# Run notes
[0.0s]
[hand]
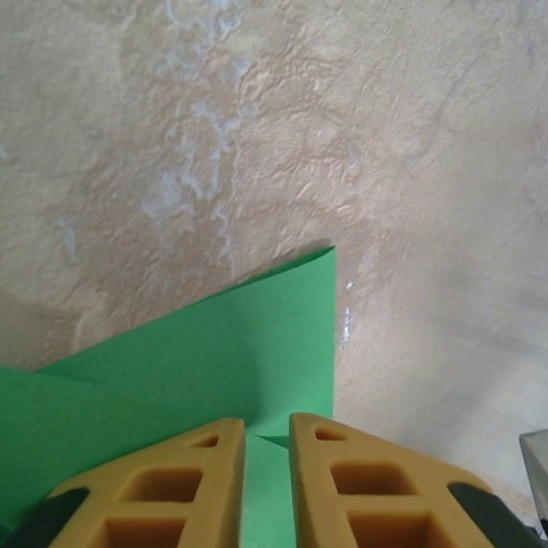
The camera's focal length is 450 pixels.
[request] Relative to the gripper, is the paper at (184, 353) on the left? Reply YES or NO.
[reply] YES.
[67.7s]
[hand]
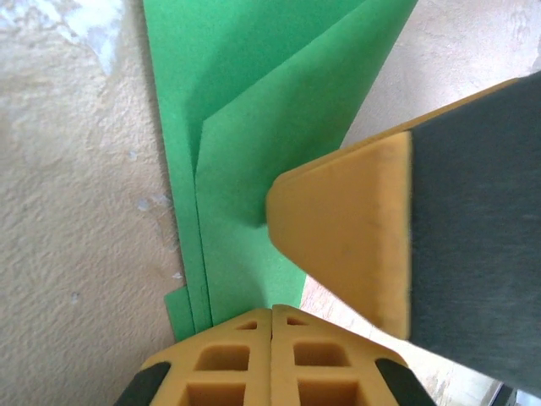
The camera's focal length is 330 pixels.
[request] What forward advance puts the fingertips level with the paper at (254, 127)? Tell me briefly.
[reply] Close to 0.012 meters.
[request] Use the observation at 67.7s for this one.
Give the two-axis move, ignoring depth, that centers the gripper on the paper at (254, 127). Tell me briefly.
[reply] Adjust 0.004 meters left and 0.052 meters up.
